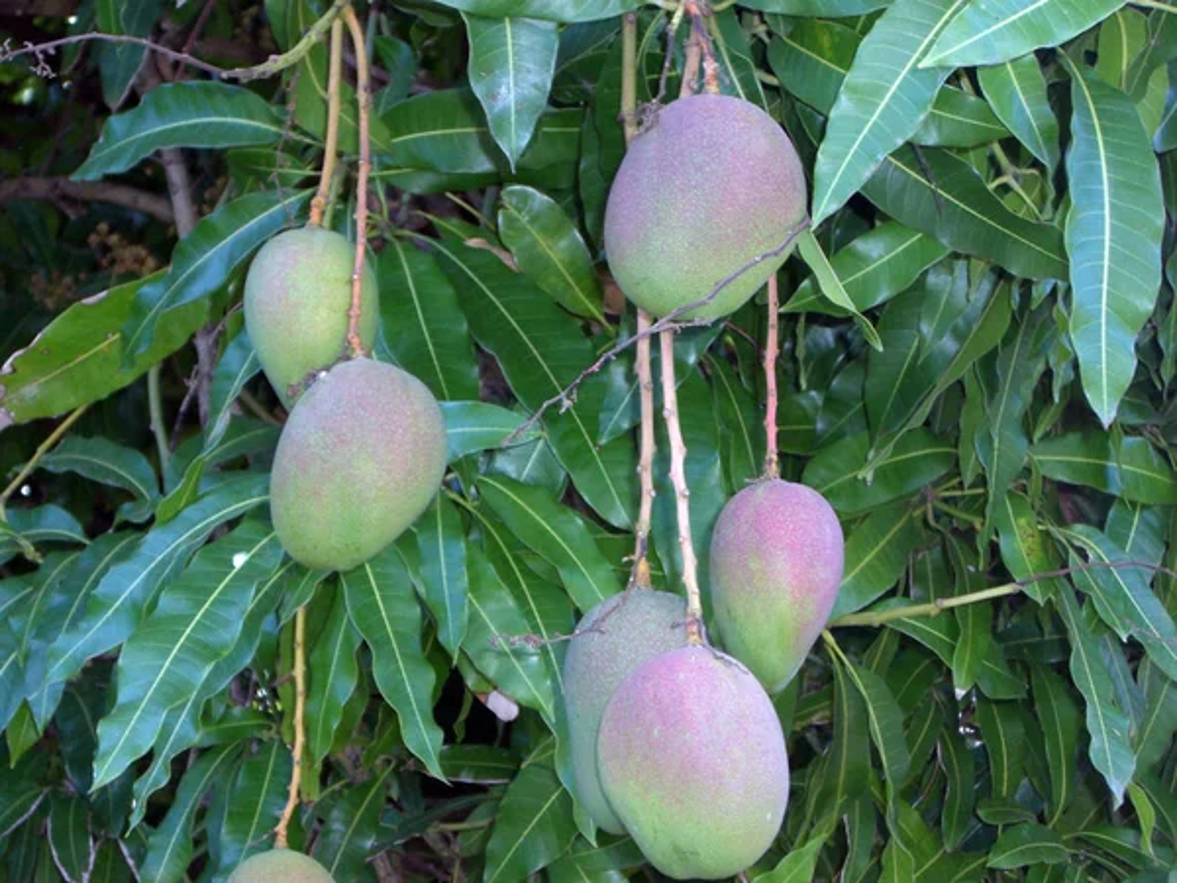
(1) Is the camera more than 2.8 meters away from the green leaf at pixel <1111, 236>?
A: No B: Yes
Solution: A: No
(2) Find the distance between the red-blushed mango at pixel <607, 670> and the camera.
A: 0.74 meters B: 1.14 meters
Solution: B: 1.14 meters
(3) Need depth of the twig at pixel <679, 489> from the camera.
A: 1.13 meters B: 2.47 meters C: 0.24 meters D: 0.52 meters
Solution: A: 1.13 meters
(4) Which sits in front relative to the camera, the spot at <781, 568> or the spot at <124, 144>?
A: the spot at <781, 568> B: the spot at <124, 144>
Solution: A: the spot at <781, 568>
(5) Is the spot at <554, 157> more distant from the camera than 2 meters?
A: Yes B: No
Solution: B: No
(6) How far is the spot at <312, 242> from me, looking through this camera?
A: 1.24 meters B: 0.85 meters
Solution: A: 1.24 meters
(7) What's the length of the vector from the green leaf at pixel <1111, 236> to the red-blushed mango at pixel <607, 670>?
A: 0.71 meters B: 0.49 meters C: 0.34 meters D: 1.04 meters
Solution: C: 0.34 meters
